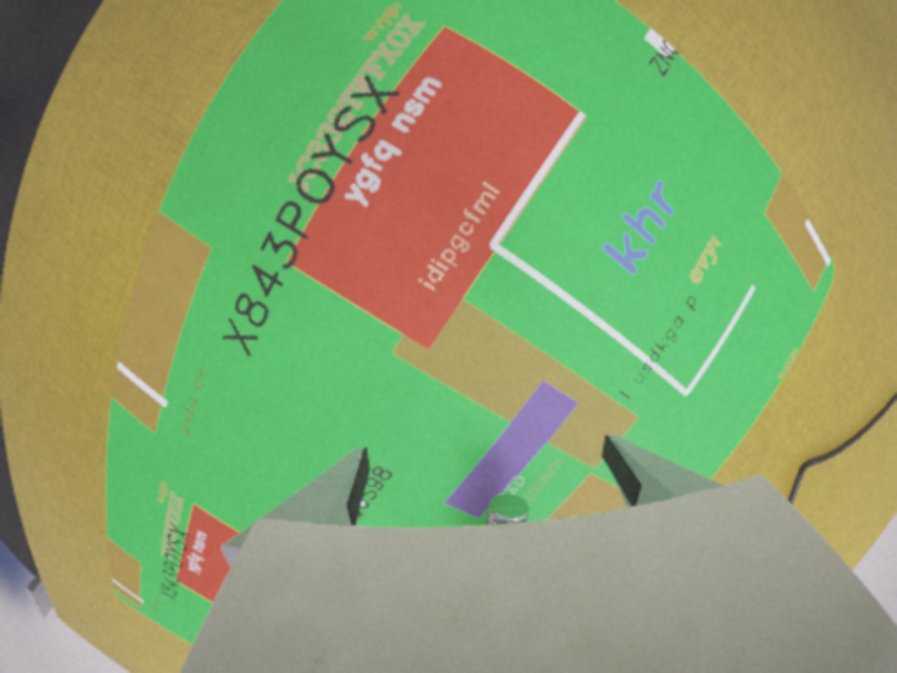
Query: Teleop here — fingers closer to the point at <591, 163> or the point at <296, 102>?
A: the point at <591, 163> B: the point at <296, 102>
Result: A
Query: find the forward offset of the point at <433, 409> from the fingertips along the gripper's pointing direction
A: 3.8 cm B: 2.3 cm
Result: A
